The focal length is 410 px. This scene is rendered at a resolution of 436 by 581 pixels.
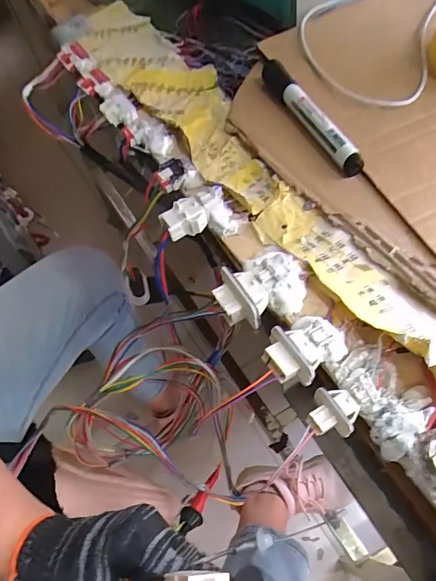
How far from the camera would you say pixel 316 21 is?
42.7 cm

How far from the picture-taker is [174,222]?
318 millimetres

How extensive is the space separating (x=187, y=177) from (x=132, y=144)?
6.9 centimetres

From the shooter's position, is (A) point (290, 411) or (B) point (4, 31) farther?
(B) point (4, 31)

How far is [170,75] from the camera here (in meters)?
0.42

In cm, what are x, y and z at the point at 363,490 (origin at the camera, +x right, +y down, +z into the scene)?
(14.8, 20.2, 37.3)

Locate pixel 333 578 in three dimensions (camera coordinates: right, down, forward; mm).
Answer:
(258, 647, 794)

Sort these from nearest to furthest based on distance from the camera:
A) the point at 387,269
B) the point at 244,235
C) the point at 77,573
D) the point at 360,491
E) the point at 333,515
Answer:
the point at 77,573 → the point at 387,269 → the point at 244,235 → the point at 360,491 → the point at 333,515

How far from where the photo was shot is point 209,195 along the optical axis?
1.062 ft

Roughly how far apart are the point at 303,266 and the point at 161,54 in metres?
0.27

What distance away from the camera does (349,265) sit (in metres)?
0.29

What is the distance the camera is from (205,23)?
1.745ft

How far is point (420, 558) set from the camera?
32.4 cm

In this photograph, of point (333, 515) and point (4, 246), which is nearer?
point (333, 515)

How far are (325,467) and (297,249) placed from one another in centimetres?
52.4

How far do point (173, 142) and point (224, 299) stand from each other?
6.64 inches

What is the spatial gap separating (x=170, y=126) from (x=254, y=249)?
0.465 ft

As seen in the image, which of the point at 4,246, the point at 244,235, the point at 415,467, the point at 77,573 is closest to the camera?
the point at 415,467

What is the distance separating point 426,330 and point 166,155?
24.9cm

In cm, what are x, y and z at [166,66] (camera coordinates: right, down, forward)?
(-4.3, -20.0, 43.7)

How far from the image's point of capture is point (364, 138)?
0.35 meters

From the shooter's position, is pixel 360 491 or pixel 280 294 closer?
pixel 280 294

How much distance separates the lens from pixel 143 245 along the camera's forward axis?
1050mm
